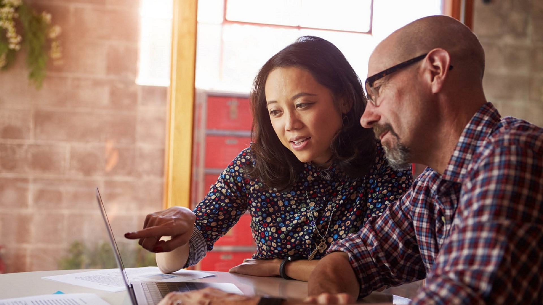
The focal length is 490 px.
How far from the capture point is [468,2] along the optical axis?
3389 millimetres

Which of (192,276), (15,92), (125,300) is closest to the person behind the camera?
(125,300)

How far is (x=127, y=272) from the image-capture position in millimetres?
1455

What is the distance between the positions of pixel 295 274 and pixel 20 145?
7.40 ft

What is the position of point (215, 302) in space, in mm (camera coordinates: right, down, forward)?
(-93, 249, 812)

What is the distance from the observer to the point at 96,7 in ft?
9.98

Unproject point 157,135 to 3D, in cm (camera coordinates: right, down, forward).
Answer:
(-73, -11, 312)

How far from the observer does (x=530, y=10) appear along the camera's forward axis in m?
3.46

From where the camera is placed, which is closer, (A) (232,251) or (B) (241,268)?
(B) (241,268)

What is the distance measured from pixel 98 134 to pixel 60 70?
1.48 ft

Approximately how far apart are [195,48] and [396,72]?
2182 millimetres

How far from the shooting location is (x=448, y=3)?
3402 millimetres

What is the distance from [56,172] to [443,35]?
103 inches

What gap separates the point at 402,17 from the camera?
337 centimetres

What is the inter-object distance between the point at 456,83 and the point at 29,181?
108 inches

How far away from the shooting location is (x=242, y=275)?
150 centimetres

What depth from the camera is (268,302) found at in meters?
0.76

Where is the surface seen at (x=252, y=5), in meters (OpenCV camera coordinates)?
(-0.13, -0.97, 3.22)

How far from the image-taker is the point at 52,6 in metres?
3.02

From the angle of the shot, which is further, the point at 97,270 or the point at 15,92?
the point at 15,92

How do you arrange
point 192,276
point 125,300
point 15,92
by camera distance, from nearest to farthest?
point 125,300 → point 192,276 → point 15,92

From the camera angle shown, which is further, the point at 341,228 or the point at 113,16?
the point at 113,16

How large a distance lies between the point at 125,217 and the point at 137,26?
3.98 feet
